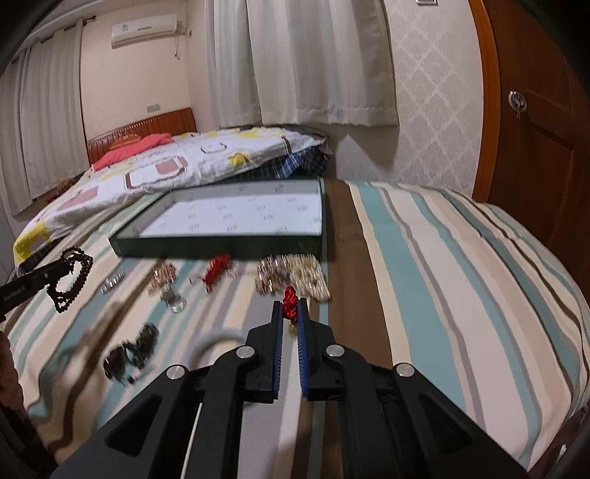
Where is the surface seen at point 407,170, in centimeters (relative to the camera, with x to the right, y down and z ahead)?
(47.8, -33.1, 77.1)

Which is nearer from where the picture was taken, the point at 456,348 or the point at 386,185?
the point at 456,348

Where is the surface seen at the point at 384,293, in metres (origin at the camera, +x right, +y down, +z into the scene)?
(0.093, 0.040, 0.203)

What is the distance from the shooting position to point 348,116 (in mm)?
802

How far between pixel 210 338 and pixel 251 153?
2.735ft

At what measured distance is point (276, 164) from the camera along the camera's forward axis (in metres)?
0.926

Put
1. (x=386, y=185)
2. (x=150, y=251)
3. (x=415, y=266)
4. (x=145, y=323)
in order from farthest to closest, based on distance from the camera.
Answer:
(x=386, y=185) → (x=150, y=251) → (x=415, y=266) → (x=145, y=323)

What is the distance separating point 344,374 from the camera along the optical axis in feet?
0.198

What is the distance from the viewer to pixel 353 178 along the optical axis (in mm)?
1014

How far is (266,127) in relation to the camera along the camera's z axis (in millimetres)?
1215

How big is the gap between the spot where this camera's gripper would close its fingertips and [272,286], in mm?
94

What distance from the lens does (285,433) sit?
0.110 m

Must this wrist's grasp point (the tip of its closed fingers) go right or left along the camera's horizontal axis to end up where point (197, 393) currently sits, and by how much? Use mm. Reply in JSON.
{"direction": "left", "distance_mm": 30}

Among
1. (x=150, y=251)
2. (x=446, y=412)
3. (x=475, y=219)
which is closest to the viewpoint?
(x=446, y=412)

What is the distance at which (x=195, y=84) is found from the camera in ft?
6.430

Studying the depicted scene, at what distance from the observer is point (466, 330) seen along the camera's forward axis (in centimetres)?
15.1

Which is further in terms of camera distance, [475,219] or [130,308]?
[475,219]

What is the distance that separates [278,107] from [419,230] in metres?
1.105

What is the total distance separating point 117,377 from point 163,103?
9.958 ft

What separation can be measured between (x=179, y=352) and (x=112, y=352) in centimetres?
7.1

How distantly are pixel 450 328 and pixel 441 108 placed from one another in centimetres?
78.8

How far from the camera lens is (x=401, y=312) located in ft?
0.597

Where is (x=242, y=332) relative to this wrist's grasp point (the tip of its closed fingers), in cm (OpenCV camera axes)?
(-4.0, 3.2, 5.4)

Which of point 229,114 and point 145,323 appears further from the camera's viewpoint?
point 229,114

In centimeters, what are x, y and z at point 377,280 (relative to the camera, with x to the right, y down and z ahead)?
(9.2, 2.9, 22.0)

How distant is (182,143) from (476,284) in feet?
6.039

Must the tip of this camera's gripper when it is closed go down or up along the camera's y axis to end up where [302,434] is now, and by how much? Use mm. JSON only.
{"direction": "down", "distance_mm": 79}
